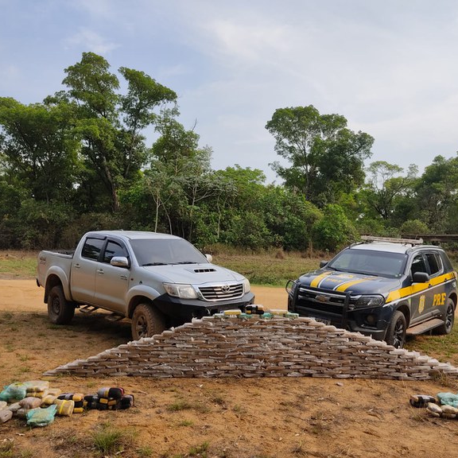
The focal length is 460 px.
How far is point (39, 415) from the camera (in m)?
4.375
